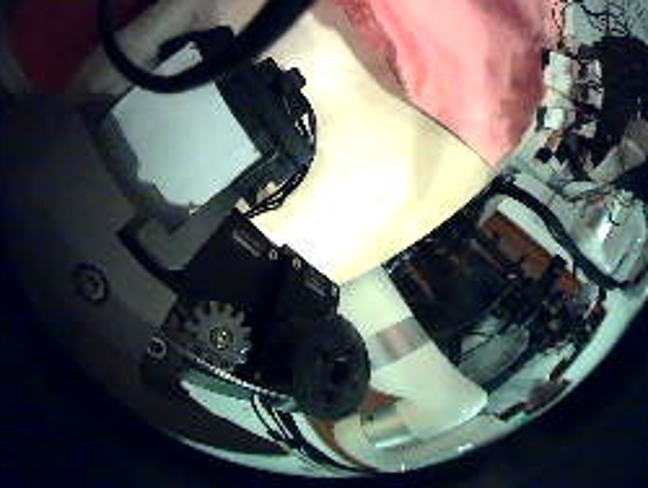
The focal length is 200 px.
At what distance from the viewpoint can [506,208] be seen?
122.7 centimetres

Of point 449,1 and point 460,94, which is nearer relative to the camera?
point 449,1

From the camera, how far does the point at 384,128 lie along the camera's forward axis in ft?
0.32

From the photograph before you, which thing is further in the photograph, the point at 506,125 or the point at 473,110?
the point at 506,125

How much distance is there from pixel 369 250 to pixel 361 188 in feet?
0.33

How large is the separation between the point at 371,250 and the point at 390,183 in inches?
3.83

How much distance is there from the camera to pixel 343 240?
0.18 metres

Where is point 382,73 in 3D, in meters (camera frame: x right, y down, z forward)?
(0.030, -0.079, 0.068)

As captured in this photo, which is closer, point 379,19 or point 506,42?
point 379,19

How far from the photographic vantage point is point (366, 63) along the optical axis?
0.06 m

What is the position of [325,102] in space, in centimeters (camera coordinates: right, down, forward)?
(0.0, -6.2, 7.4)

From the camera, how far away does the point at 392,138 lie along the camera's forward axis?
0.11 metres

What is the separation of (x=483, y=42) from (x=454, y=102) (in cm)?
5.6

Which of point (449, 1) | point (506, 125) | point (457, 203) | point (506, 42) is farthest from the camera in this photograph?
point (457, 203)

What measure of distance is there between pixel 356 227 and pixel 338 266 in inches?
2.54

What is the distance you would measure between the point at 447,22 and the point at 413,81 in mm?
46

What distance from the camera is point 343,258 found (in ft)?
0.70

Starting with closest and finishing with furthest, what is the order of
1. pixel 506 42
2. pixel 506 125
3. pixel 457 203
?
pixel 506 42, pixel 506 125, pixel 457 203

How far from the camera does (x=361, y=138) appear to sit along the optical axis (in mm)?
99

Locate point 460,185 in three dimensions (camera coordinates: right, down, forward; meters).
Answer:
(0.161, -0.050, 0.204)

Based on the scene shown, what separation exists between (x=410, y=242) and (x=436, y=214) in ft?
0.17

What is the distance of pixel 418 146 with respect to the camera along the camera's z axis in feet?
0.40

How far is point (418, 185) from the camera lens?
0.530ft
